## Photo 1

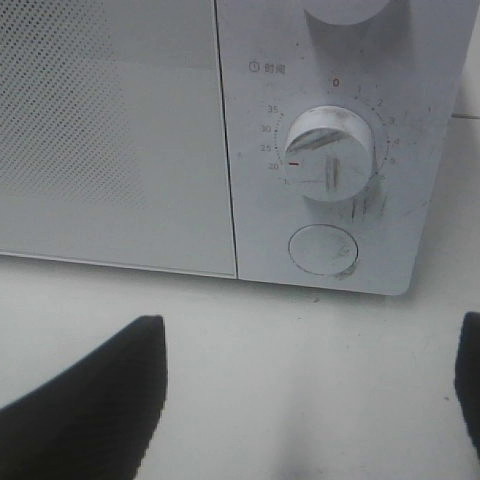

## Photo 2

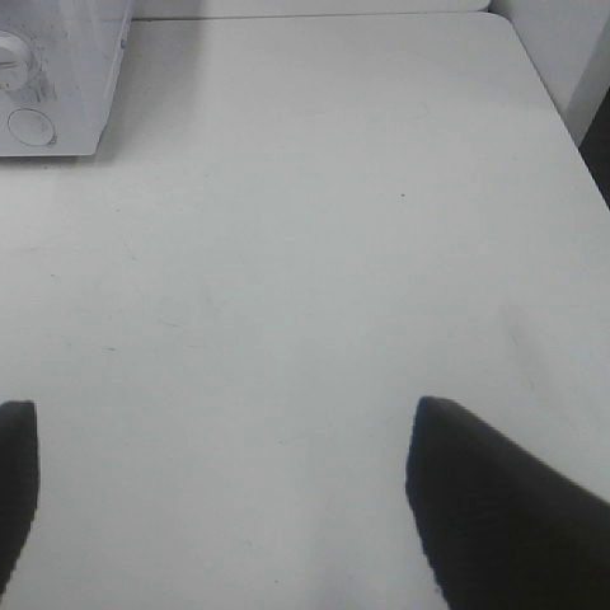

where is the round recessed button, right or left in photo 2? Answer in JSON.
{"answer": "left"}

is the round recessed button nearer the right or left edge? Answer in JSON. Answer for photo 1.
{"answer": "right"}

